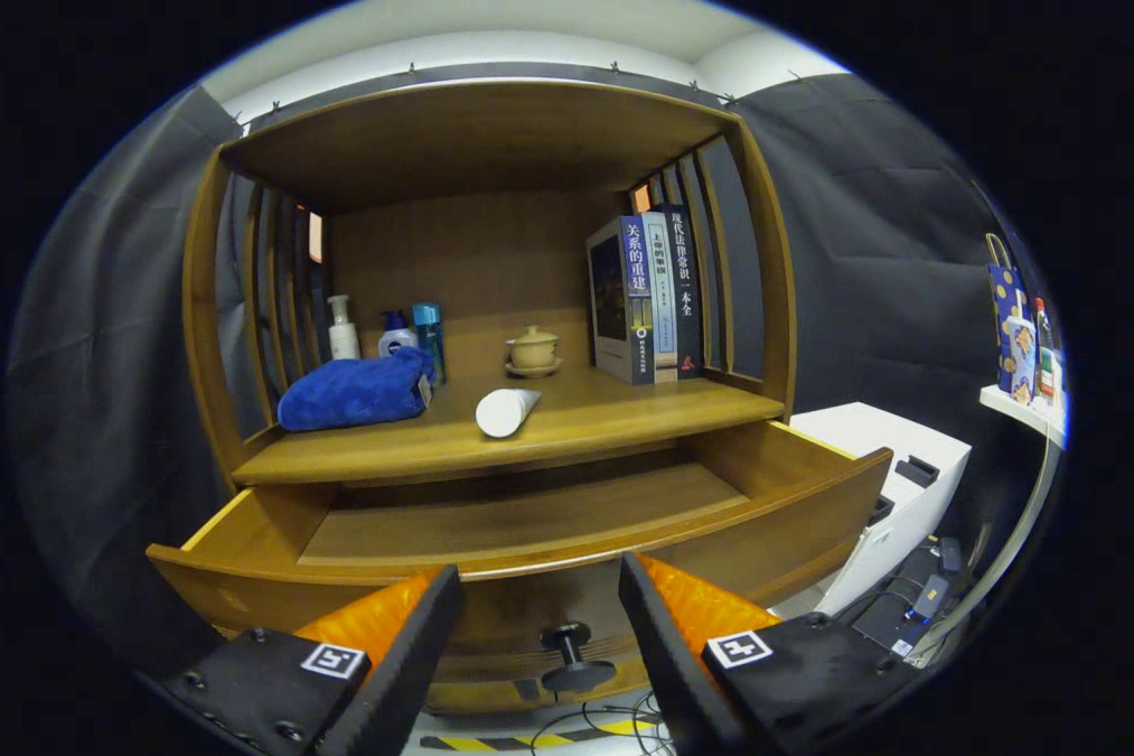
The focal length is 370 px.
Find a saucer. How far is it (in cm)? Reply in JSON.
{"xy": [535, 372], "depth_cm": 55.0}
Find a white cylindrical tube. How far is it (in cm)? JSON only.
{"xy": [505, 411], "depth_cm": 29.5}
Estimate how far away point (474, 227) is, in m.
0.571
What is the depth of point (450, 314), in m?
0.615
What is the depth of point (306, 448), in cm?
30.9
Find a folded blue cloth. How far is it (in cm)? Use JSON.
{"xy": [355, 391], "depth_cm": 36.2}
